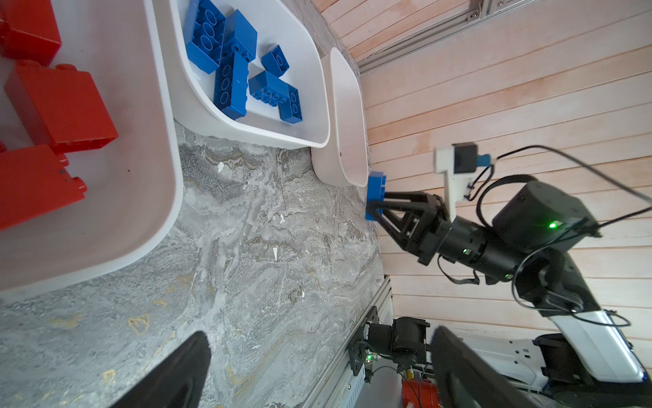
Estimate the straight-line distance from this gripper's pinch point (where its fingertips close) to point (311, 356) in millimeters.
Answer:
335

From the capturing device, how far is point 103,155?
167mm

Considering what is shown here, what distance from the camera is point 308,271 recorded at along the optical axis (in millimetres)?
396

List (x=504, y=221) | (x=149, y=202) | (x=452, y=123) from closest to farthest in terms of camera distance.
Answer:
(x=149, y=202) < (x=504, y=221) < (x=452, y=123)

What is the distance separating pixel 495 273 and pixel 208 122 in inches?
14.88

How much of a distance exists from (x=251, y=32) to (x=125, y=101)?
18.1 centimetres

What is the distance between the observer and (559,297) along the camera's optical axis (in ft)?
0.90

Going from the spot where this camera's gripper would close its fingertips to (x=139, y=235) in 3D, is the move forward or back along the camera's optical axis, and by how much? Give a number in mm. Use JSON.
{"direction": "forward", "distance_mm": 49}

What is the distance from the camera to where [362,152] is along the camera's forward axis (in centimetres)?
53.4

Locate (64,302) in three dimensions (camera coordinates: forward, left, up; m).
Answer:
(0.149, 0.166, -0.056)

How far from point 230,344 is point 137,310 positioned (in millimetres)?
105

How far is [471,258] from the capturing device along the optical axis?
1.001ft

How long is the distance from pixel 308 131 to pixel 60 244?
0.31 meters

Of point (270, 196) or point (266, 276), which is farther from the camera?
point (270, 196)

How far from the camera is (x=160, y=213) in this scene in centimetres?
15.0

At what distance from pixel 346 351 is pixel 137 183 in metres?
0.48

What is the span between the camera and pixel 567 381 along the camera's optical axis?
379 mm

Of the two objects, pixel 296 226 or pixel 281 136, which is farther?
pixel 296 226

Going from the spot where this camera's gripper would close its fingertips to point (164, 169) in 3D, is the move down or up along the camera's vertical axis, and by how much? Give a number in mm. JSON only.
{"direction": "up", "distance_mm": 77}

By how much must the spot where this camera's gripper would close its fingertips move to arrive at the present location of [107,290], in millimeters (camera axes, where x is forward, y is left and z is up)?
(73, 154, -4)

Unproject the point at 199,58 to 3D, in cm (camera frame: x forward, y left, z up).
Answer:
(23.0, 12.1, 14.3)

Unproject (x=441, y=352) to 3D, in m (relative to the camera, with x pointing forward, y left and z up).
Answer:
(0.085, -0.046, -0.049)

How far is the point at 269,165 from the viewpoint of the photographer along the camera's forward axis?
33.4 cm

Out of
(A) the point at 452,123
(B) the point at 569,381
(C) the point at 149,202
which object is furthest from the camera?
(A) the point at 452,123

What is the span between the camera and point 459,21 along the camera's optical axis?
67.6 centimetres

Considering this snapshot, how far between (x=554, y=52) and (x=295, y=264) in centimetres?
86.1

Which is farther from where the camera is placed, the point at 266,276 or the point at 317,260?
the point at 317,260
